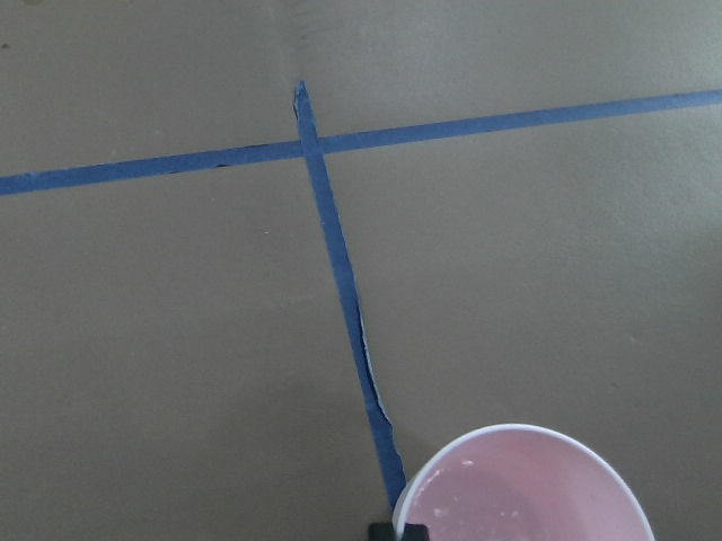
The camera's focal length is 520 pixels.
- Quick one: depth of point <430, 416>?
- roughly 24.2 centimetres
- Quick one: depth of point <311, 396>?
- roughly 23.6 centimetres
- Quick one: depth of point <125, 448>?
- roughly 21.7 centimetres
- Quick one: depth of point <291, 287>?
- roughly 25.0 centimetres
